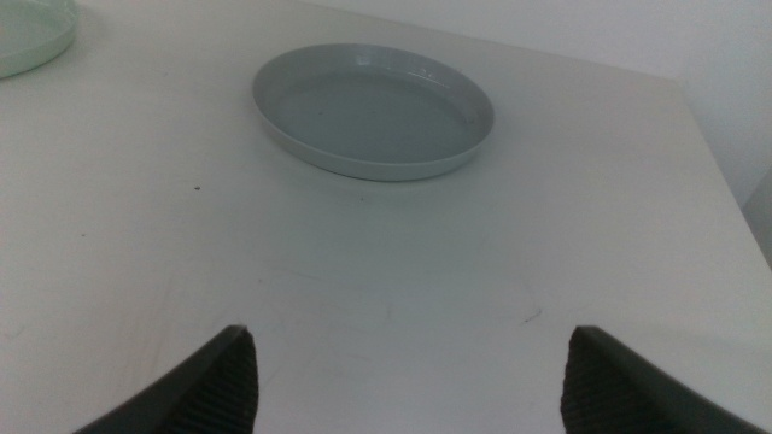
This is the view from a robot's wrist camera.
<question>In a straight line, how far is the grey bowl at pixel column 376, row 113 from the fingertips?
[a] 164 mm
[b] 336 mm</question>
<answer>[b] 336 mm</answer>
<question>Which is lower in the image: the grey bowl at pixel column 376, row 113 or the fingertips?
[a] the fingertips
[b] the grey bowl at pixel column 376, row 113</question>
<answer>[a] the fingertips</answer>
